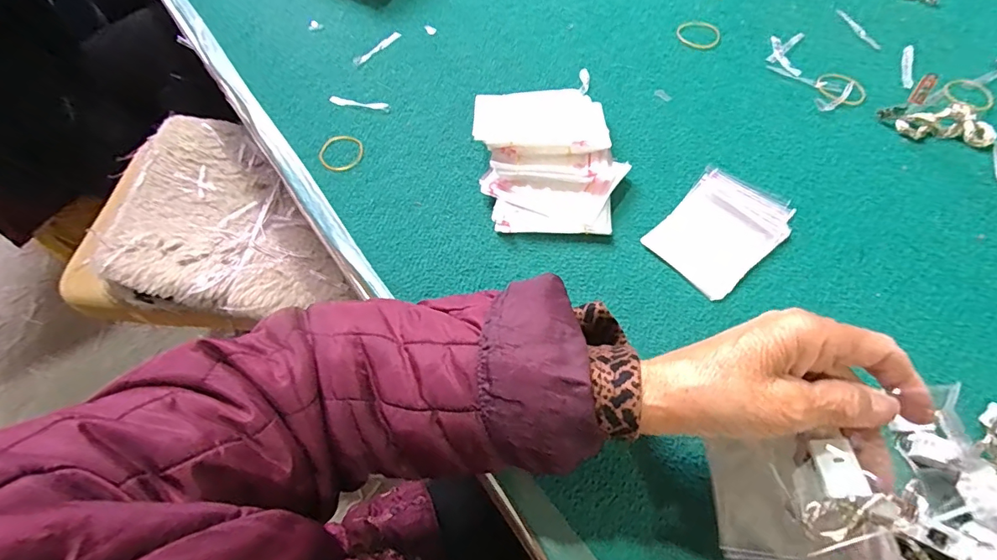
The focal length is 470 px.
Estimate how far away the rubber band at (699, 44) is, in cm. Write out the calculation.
Opposite edges: (675, 31), (721, 40)
Real size ~ 5.0 cm
Size in the image = sqrt((721 - 675)**2 + (40 - 31)**2) = 47 px
Depth = focal length * real size / size in the image = 470 * 5.0 / 47 = 50.0 cm
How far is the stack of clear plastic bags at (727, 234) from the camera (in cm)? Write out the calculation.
Opposite edges: (763, 192), (683, 277)
Real size ~ 9.4 cm
Size in the image = sqrt((763 - 683)**2 + (277 - 192)**2) = 117 px
Depth = focal length * real size / size in the image = 470 * 9.4 / 117 = 37.8 cm
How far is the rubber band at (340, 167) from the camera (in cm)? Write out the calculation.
Opposite edges: (317, 154), (364, 153)
Real size ~ 4.5 cm
Size in the image = sqrt((364 - 317)**2 + (154 - 153)**2) = 47 px
Depth = focal length * real size / size in the image = 470 * 4.5 / 47 = 45.0 cm
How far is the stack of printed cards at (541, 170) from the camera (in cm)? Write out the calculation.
Opposite edges: (488, 167), (630, 167)
Real size ~ 12.3 cm
Size in the image = 630 - 488 = 142 px
Depth = focal length * real size / size in the image = 470 * 12.3 / 142 = 40.7 cm
